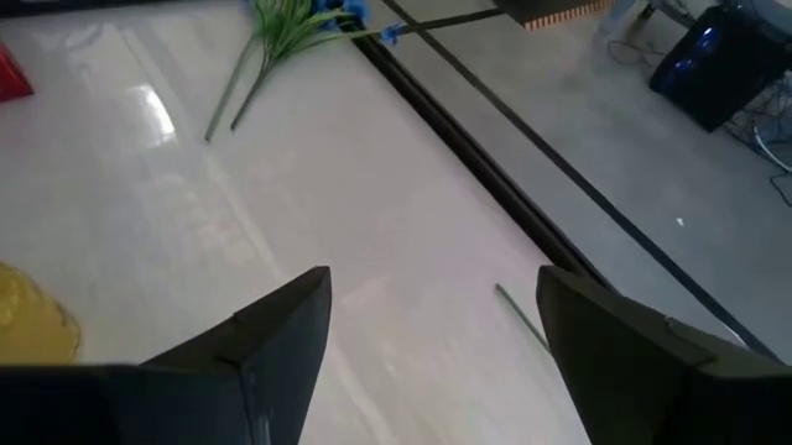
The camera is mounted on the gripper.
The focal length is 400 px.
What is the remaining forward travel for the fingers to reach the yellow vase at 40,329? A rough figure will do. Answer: Looks like 8 cm.
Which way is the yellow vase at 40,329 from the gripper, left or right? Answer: That's left.
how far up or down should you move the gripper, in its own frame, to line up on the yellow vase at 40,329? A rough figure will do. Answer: Move 7 cm down.
